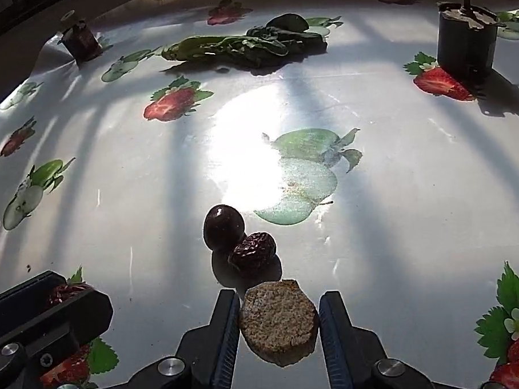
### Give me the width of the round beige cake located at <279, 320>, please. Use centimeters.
2.5 cm

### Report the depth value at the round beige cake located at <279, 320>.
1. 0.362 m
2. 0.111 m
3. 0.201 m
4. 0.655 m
2

